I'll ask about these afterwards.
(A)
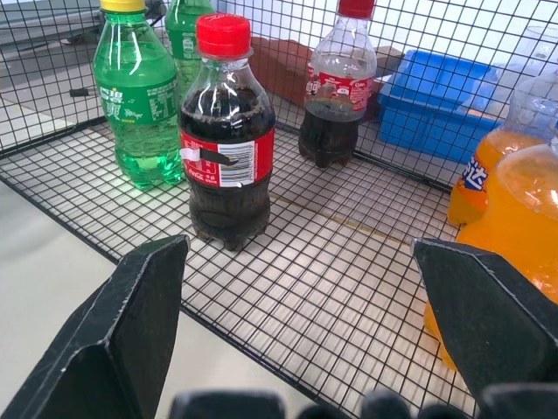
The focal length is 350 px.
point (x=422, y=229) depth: 0.30 metres.
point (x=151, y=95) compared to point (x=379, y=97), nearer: Point (x=151, y=95).
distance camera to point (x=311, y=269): 0.26 metres.
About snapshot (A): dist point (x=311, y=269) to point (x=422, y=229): 0.12 metres.
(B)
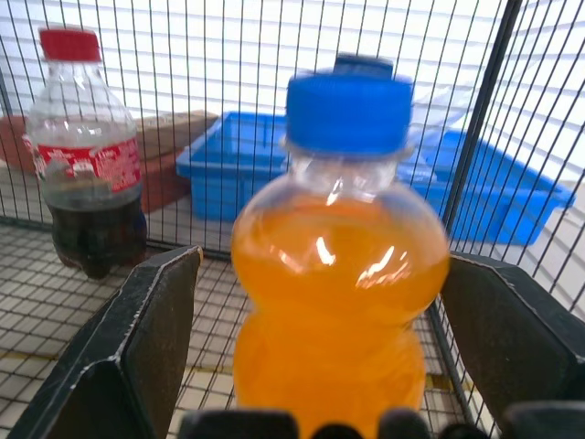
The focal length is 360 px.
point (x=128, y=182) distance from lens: 0.24 metres.
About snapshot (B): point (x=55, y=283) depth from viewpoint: 0.25 metres.
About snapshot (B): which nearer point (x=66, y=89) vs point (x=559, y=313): Point (x=559, y=313).
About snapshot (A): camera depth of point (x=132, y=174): 0.31 metres.
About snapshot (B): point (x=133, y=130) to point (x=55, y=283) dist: 0.12 metres.
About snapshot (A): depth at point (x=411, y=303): 0.24 metres.
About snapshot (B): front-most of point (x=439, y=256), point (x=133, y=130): Point (x=439, y=256).
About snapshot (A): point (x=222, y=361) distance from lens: 0.20 metres.
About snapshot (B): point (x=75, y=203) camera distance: 0.23 metres.
